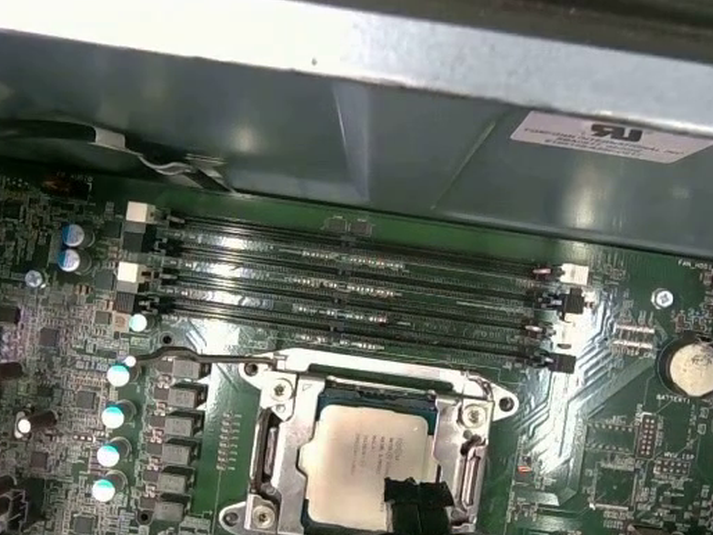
Question: Along the viewing direction, how far away is the point at x=676, y=531 (cm)? A rough figure will do.
Answer: around 20cm

Question: Please compute the straight-line distance between the cpu at x=358, y=459 and the point at x=631, y=194. Answer in cm. A rough figure will do.
Answer: around 13cm

Question: Can you tell how far the cpu at x=358, y=459 is from the camera (cm)? A rough figure will do.
Answer: around 19cm

Question: The point at x=236, y=370 is how far from the camera (cm)? A rough figure will do.
Answer: around 20cm

Question: Which is at a greater distance from the camera, the point at x=631, y=194 or the point at x=237, y=520?
Answer: the point at x=237, y=520

